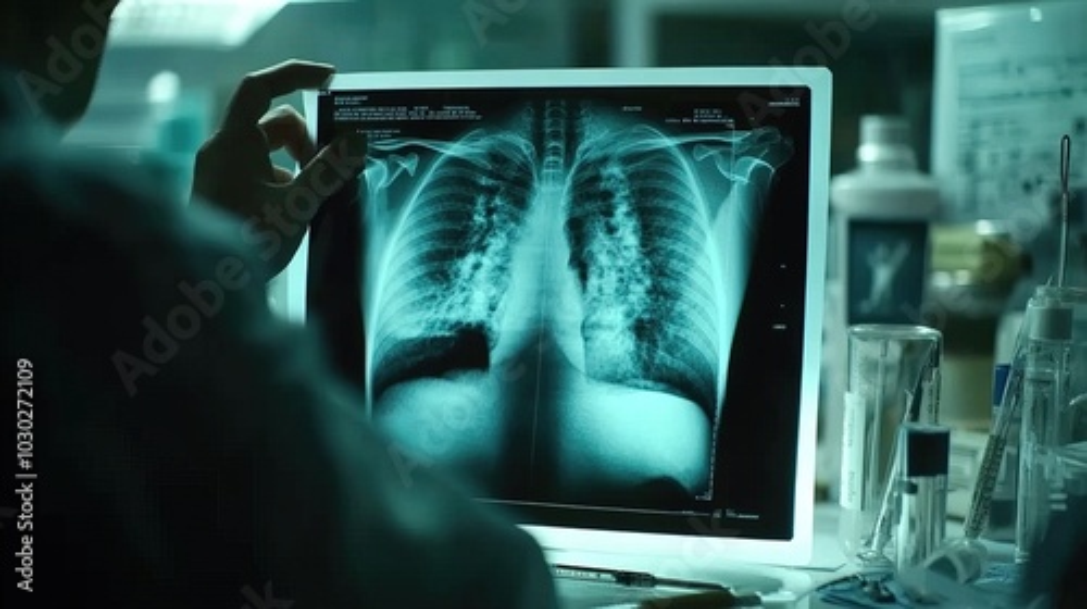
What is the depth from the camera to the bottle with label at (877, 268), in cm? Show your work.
Edges: (896, 115), (846, 389)
Real span parallel to the image plane ≈ 26.4 cm
Span in the image = √((896 − 846)² + (389 − 115)²) = 279 px
Focal length ≈ 1340 px
Depth = focal length × real span ÷ span in the image = 1340 × 26.4 ÷ 279 = 126.8 cm
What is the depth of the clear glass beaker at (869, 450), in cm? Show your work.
Edges: (866, 323), (854, 560)
Real span parallel to the image plane ≈ 18.1 cm
Span in the image = √((866 − 854)² + (560 − 323)²) = 237 px
Depth = focal length × real span ÷ span in the image = 1340 × 18.1 ÷ 237 = 102.3 cm
